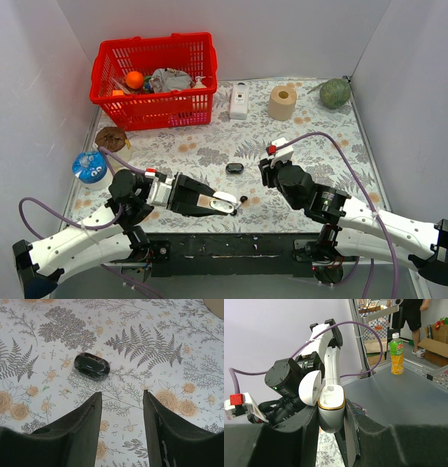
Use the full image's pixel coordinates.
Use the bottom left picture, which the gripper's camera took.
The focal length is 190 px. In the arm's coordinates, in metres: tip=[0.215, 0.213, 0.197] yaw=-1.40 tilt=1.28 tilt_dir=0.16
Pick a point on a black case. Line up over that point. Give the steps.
Black case: at (92, 365)
Spot straight below the gripper: (119, 427)
Error right in the picture ≈ -0.049 m
Error up in the picture ≈ 0.101 m
Picture right, in the arm's axes = (cos(yaw), sin(yaw)) = (cos(-1.40), sin(-1.40)) = (0.170, -0.985)
Picture up, in the arm's axes = (-sin(yaw), cos(yaw)) = (0.985, 0.170)
Move = error right · picture right + error up · picture up = -0.049 · (0.170, -0.985) + 0.101 · (0.985, 0.170) = (0.091, 0.065) m
Goal = tip + move = (0.215, 0.213) + (0.091, 0.065) = (0.306, 0.278) m
Length of the move = √(0.091² + 0.065²) = 0.112 m
Already lined up (within 0.02 m)? 0.112 ≥ 0.02, so no
